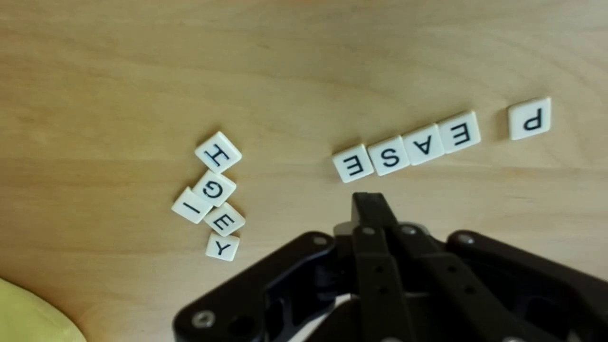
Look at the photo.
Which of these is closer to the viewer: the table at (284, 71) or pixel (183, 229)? The nearer one is the table at (284, 71).
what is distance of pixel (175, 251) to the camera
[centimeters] Roughly 23.0 cm.
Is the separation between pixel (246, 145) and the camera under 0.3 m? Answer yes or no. yes
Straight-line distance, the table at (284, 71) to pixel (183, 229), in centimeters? Close to 11.9 cm.
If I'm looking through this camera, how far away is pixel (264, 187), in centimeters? Its depth is about 20.4 cm.
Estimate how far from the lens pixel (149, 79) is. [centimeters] Around 17.1 cm.
